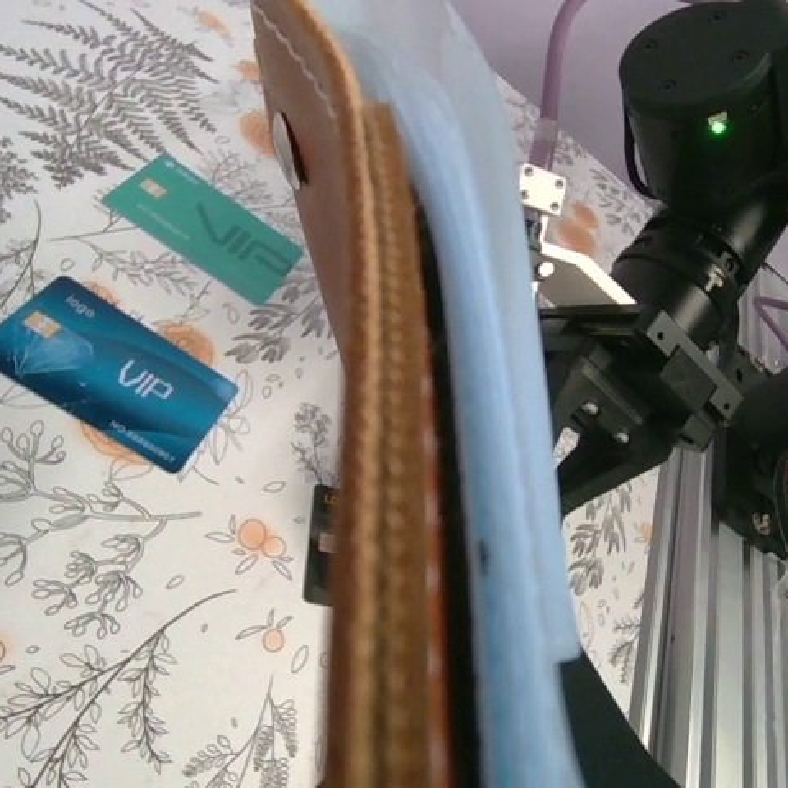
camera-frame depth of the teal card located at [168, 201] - 34.8 cm
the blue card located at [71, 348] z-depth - 28.0 cm
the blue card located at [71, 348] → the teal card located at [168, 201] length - 10.3 cm
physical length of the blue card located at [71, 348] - 8.5 cm
